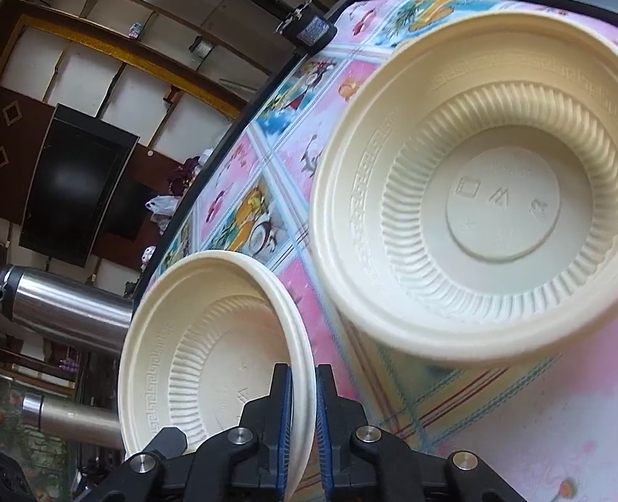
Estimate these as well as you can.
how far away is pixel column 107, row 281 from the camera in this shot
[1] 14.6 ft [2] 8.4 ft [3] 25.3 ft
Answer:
[2] 8.4 ft
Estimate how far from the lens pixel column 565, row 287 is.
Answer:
0.3 ft
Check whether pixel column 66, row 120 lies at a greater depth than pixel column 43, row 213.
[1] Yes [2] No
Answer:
[2] No
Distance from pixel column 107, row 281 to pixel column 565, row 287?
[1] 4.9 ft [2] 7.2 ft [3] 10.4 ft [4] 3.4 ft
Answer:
[3] 10.4 ft
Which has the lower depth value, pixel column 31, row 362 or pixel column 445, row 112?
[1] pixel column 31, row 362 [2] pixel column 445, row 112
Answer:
[2] pixel column 445, row 112
